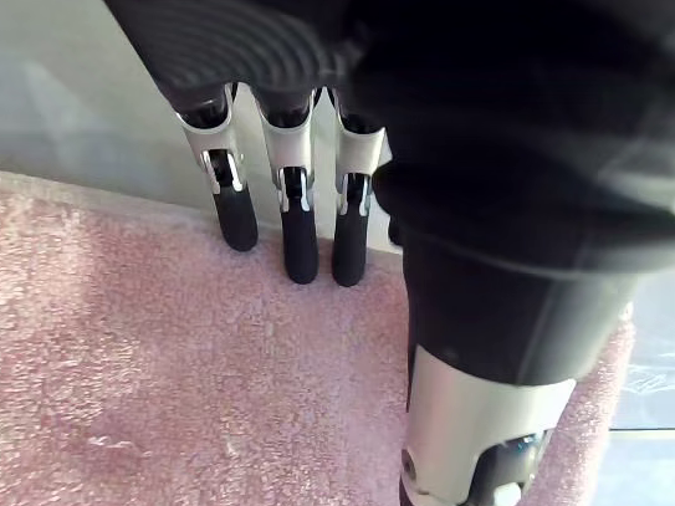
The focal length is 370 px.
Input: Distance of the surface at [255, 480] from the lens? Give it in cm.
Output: 14.8cm
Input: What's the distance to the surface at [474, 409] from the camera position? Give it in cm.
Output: 6.9cm
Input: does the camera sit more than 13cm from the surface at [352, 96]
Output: No
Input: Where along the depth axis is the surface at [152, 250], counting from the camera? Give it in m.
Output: 0.163m
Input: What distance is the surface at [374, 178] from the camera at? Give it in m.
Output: 0.067m
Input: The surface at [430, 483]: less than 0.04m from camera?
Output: No
